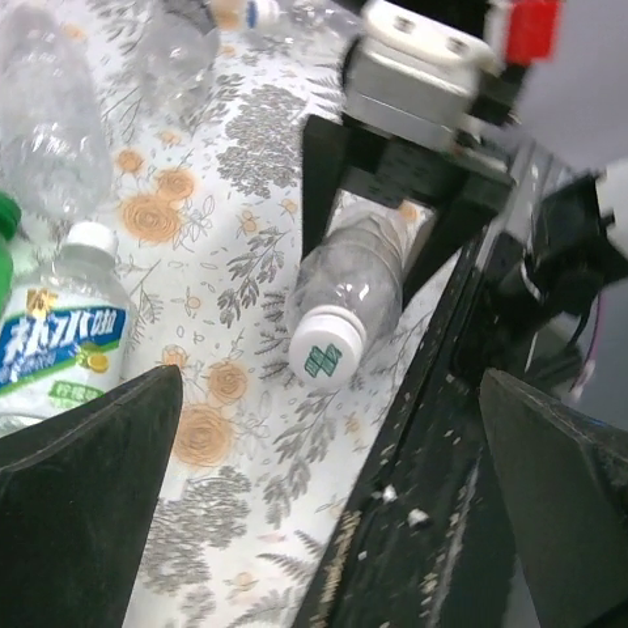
(1) In the camera image, which one lacks the other on its left side: the white cap at [330, 336] or the bottle at [54, 151]?
Solution: the bottle
(2) If this photo were printed on thin paper and held up to a light, would the white cap at [330, 336] look to the right or left of the bottle at [54, 151] when seen from the front?
Solution: right
(3) With view-space z negative in front of the camera, would the bottle at [54, 151] or the white cap at [330, 336] have a z of greater magnitude? Answer the bottle at [54, 151] or the white cap at [330, 336].
Solution: the bottle
